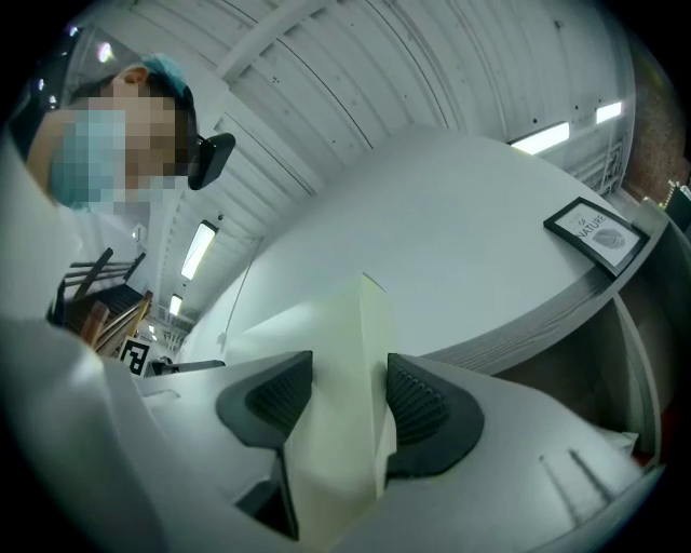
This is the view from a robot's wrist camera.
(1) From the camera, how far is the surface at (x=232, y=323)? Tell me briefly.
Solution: The z-distance from the camera to the surface at (x=232, y=323) is 106.8 cm.
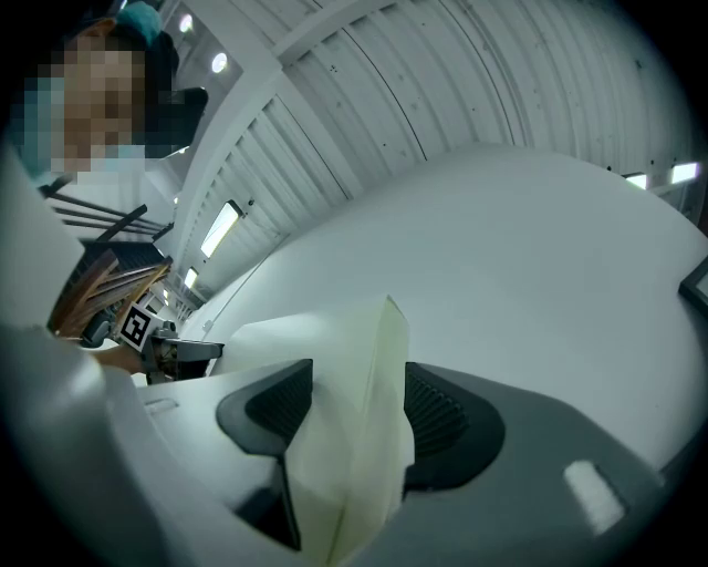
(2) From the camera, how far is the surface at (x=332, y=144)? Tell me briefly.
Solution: The z-distance from the camera to the surface at (x=332, y=144) is 94.8 cm.
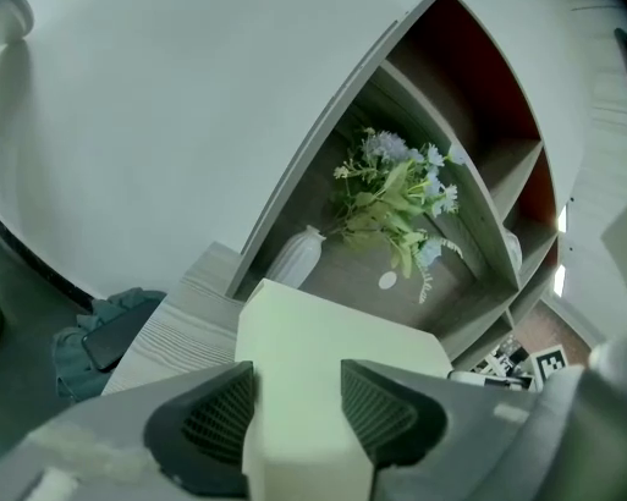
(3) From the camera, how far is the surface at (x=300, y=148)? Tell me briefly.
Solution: The z-distance from the camera to the surface at (x=300, y=148) is 28.3 cm.
